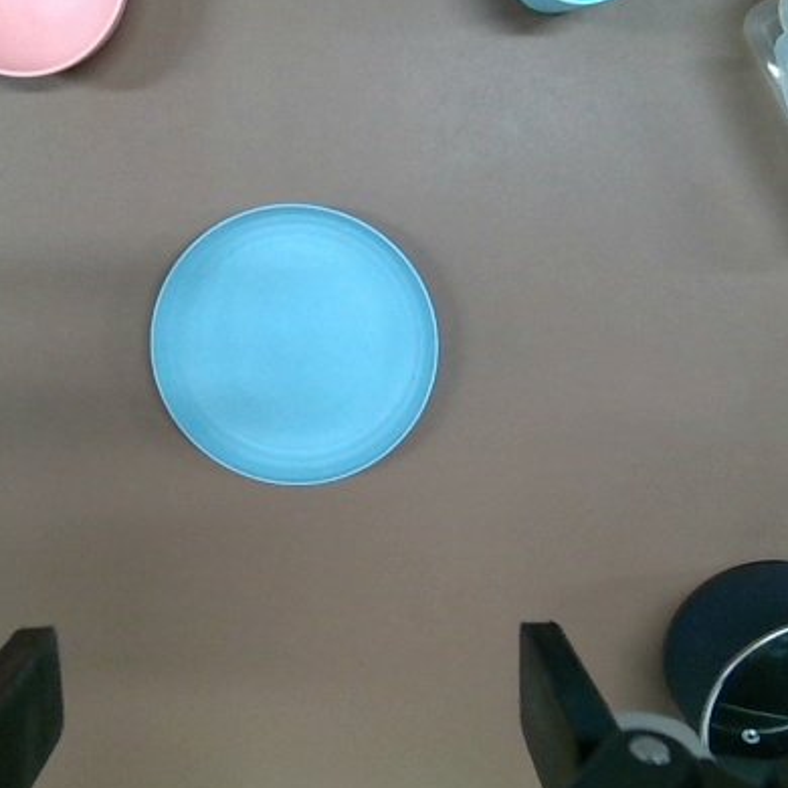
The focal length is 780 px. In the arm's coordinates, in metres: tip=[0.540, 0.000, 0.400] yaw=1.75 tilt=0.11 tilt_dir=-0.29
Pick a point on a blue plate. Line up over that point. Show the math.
Blue plate: at (291, 326)
Spot straight below the gripper: (352, 312)
Gap right in the picture: about -0.044 m
Gap up in the picture: about -0.010 m
Picture right, in the arm's axes = (cos(yaw), sin(yaw)) = (cos(1.75), sin(1.75)) = (-0.178, 0.984)
Picture up, in the arm's axes = (-sin(yaw), cos(yaw)) = (-0.984, -0.178)
Move = gap right * picture right + gap up * picture up = -0.044 * (-0.178, 0.984) + (-0.010) * (-0.984, -0.178) = (0.018, -0.042) m
Goal = tip + move = (0.540, 0.000) + (0.018, -0.042) = (0.558, -0.042) m
Distance to move = sqrt(0.018^2 + (-0.042)^2) = 0.046 m
Lined up before moving (within 0.02 m)? 0.046 >= 0.02, so no
